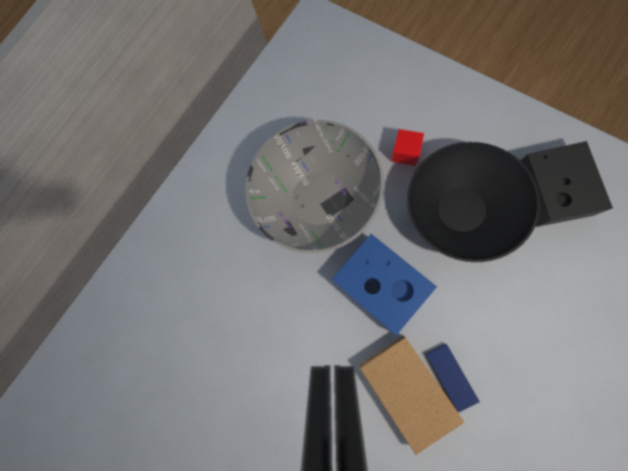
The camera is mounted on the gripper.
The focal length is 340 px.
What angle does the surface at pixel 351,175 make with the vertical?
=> 49 degrees
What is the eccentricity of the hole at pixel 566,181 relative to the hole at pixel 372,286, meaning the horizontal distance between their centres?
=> 250 mm
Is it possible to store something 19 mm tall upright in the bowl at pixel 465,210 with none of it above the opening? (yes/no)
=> yes
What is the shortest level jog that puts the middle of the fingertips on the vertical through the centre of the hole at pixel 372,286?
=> 51 mm
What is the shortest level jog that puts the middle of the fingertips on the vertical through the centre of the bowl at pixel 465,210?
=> 195 mm
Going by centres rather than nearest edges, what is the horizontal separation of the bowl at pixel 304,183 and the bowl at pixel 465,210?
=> 183 mm
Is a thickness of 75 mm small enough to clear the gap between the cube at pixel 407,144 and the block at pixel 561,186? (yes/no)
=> yes
